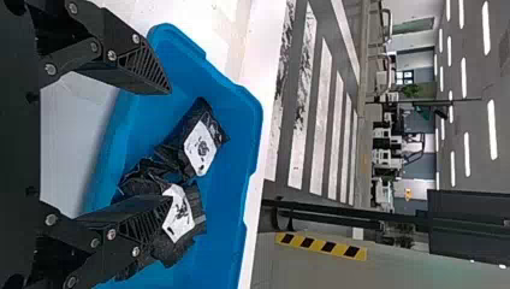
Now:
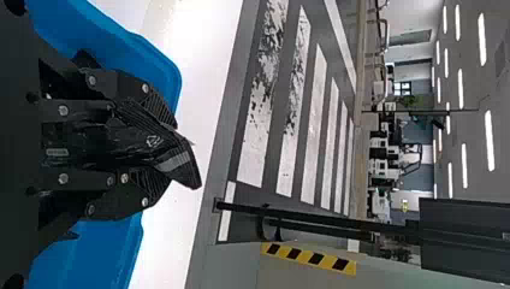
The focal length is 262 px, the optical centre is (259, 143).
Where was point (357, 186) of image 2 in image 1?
[361, 176]
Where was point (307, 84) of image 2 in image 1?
[314, 80]
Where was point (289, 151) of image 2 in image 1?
[299, 145]
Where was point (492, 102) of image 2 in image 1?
[495, 92]
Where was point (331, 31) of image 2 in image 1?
[335, 23]
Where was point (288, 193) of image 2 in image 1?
[298, 185]
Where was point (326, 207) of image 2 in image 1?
[333, 198]
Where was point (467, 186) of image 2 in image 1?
[469, 174]
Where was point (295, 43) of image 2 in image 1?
[303, 40]
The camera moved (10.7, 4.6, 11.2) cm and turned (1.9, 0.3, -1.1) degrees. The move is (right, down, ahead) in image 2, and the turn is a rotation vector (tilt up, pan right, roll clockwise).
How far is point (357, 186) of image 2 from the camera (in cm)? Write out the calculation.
Same point in image 1: (361, 176)
Lens distortion: small
Corrected for the turn = (361, 176) rotated by (-1.9, -0.3, 1.1) degrees = (359, 187)
Shift in x = 359 - 357 = 2 px, too small to triangulate
Estimated depth ≈ 669.7 cm
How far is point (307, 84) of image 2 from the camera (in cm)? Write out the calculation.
Same point in image 1: (314, 80)
Lens distortion: small
Corrected for the turn = (314, 80) rotated by (-1.9, -0.3, 1.1) degrees = (313, 90)
Shift in x = 313 - 307 = 6 px, too small to triangulate
Estimated depth ≈ 331.7 cm
